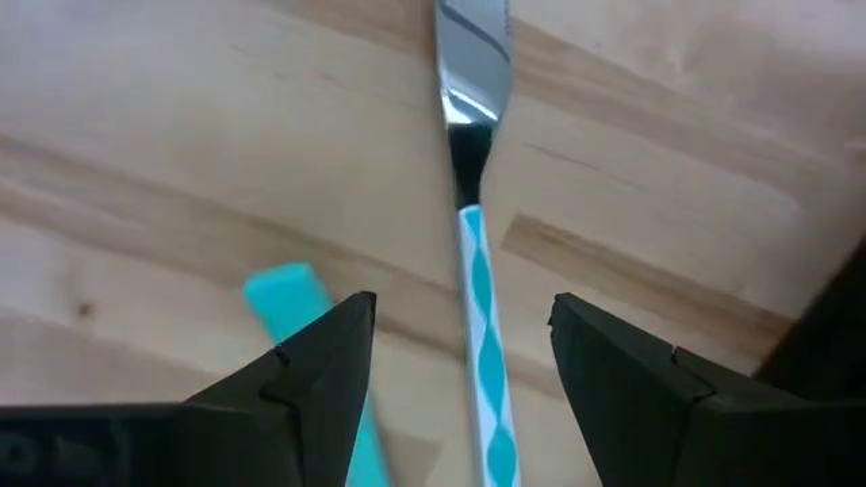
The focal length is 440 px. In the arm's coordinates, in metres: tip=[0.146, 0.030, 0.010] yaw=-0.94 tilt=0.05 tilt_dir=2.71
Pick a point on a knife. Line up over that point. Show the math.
Knife: at (476, 257)
Where the gripper would land: (470, 282)
Error right in the image ≈ 0.002 m
Error up in the image ≈ 0.007 m
Image right, in the arm's axes = (cos(yaw), sin(yaw)) = (cos(-0.94), sin(-0.94)) = (0.590, -0.808)
Image up, in the arm's axes = (-sin(yaw), cos(yaw)) = (0.808, 0.590)
Move = error right · image right + error up · image up = 0.002 · (0.590, -0.808) + 0.007 · (0.808, 0.590) = (0.007, 0.003) m
Target = tip + move = (0.146, 0.030) + (0.007, 0.003) = (0.153, 0.033) m
Distance to move = √(0.007² + 0.003²) = 0.008 m
Lined up before the move (within 0.02 m)? 0.008 < 0.02, so yes
